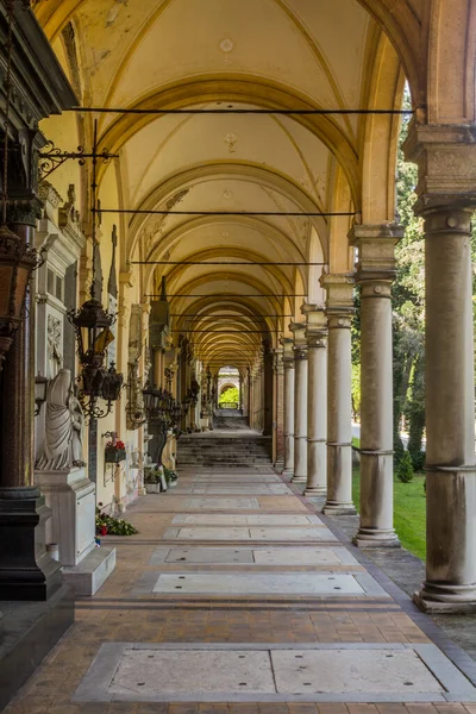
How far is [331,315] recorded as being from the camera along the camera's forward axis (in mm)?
15250

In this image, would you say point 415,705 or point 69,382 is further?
point 69,382

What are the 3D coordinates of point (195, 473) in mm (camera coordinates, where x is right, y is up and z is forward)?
(-1336, -3670, 26469)

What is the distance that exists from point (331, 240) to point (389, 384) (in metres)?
4.97

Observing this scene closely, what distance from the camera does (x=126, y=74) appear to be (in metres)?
12.4

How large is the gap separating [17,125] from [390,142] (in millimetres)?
7146

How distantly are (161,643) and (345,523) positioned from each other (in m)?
8.08

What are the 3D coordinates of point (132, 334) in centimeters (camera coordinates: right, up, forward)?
(-231, 48, 1838)

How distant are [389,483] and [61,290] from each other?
521 cm

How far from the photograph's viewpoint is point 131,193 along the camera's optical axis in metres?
16.5

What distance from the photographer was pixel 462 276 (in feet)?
26.1

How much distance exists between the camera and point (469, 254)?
804cm

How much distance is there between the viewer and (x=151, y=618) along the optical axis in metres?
7.68

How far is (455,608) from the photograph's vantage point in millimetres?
7723

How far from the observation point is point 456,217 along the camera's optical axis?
7.97m

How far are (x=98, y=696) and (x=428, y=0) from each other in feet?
22.7

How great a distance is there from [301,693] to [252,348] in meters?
47.5

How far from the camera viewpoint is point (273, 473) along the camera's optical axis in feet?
86.6

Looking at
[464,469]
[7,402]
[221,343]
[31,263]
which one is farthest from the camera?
[221,343]

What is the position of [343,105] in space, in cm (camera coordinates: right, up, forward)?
(155, 370, 1230)

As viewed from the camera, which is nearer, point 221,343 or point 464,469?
point 464,469

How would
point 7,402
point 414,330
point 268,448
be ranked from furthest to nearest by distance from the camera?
point 268,448
point 414,330
point 7,402

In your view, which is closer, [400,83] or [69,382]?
[69,382]
